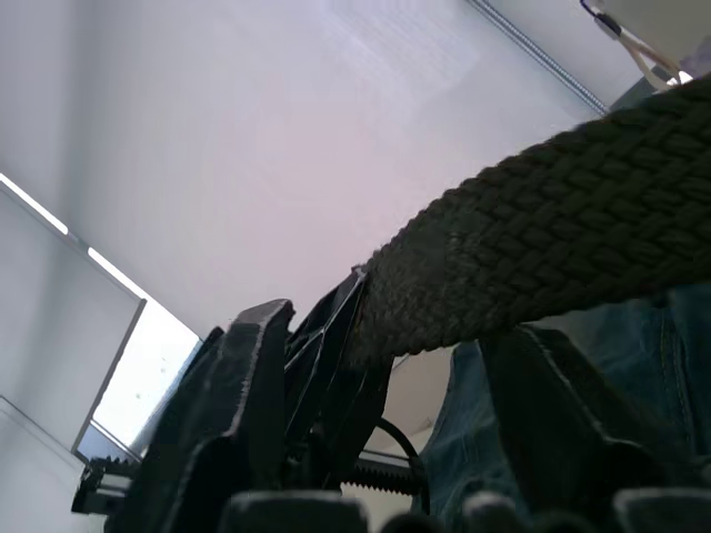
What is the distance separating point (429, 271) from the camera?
0.08m

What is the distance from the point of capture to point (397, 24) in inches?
33.20

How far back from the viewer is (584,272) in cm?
6.2

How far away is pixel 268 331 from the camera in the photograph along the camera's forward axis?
0.263 ft

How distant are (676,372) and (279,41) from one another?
3.146 ft

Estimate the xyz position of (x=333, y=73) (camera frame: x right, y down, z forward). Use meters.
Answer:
(-0.051, -0.410, 0.936)

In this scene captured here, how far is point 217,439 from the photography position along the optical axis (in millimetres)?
58

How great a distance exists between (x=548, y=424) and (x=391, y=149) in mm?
940

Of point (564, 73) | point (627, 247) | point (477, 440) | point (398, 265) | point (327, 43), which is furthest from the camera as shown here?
point (327, 43)

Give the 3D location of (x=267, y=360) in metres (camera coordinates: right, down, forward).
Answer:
(-0.016, 0.017, 0.075)

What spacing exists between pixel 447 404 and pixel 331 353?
40.3 cm

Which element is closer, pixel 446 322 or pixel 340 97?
pixel 446 322

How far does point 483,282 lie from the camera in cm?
6.9

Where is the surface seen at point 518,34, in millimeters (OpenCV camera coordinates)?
(273, -389, 735)

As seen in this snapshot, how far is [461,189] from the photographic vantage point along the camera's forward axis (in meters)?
0.08

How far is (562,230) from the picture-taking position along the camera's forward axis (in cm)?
6.4

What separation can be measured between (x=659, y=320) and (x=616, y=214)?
25.5 centimetres

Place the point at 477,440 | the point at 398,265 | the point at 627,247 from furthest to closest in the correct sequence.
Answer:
1. the point at 477,440
2. the point at 398,265
3. the point at 627,247

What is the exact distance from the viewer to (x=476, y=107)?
0.84m

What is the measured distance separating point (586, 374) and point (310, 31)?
99.0 centimetres

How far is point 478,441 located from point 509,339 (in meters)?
0.32

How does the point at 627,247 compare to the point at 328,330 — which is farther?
the point at 328,330
